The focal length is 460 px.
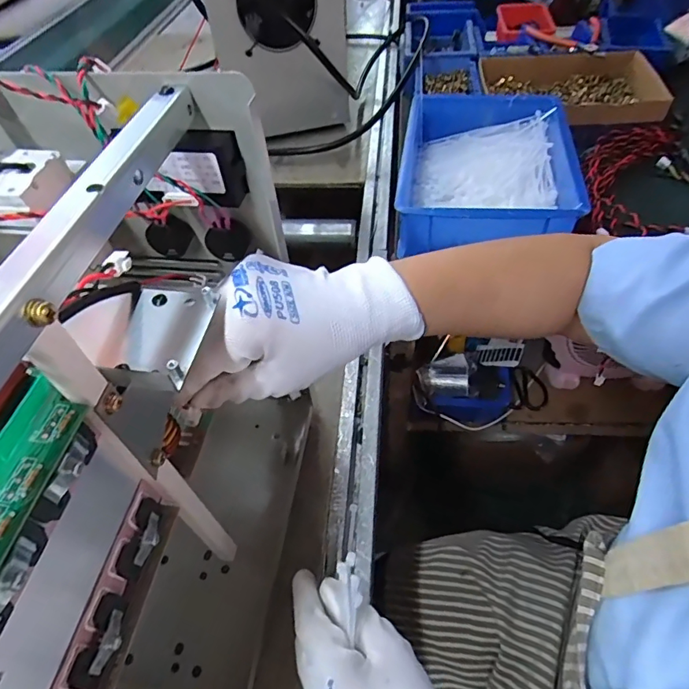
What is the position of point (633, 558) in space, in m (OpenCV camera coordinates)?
(0.164, 0.121, 0.263)

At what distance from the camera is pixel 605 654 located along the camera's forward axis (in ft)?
0.848

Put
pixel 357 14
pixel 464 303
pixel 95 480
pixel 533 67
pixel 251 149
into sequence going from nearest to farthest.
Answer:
pixel 251 149
pixel 464 303
pixel 95 480
pixel 533 67
pixel 357 14

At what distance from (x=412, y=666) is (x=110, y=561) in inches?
7.65

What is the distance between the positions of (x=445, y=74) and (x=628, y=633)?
83.9cm

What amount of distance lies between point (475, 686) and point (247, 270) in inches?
18.69

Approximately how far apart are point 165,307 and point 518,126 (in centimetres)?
63.9

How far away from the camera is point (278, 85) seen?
0.767 metres

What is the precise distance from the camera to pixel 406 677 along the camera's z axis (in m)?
0.282

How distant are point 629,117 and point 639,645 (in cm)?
73.7

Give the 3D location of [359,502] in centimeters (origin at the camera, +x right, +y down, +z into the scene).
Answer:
(1.3, 14.2, 41.6)

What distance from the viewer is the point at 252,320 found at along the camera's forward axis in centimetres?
23.5

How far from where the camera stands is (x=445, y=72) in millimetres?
807

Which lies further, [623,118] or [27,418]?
[623,118]

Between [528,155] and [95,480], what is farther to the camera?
[528,155]

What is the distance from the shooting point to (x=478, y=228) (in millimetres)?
517

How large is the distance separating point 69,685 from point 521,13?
49.27 inches

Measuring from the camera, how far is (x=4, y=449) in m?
0.169

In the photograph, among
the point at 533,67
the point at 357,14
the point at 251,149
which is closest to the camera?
the point at 251,149

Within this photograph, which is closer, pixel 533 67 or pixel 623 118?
pixel 623 118

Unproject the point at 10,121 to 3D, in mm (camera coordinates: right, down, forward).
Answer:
(-199, -133, 276)

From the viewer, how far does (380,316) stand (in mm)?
275

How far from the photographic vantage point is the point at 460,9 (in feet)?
3.028
